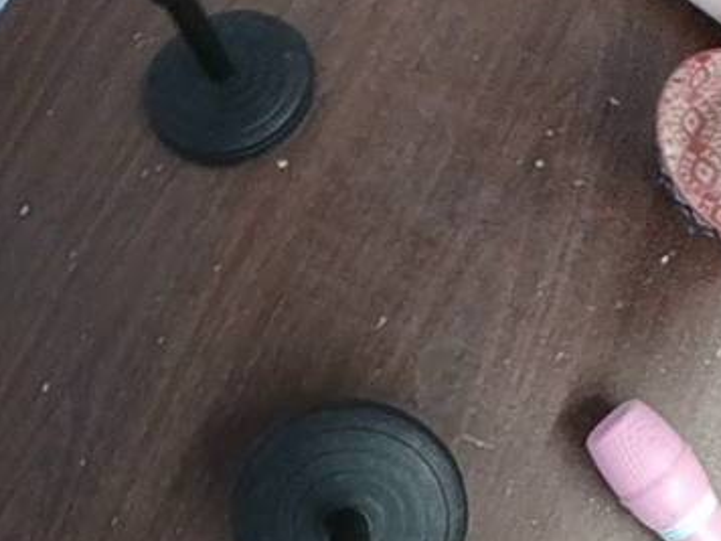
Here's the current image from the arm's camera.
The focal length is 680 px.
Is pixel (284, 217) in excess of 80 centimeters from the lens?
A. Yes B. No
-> B
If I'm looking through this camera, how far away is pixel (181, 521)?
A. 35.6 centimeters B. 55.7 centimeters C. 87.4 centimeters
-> A
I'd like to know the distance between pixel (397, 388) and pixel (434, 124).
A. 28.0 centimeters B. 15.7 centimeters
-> B
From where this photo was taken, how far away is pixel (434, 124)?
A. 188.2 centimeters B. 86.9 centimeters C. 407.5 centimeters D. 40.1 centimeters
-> D
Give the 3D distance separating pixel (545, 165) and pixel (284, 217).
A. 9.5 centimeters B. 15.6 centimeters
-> B
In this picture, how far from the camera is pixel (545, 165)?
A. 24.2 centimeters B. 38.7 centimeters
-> B
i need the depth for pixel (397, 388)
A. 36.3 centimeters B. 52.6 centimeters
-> A
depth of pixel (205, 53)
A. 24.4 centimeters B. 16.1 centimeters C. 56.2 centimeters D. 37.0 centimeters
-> D
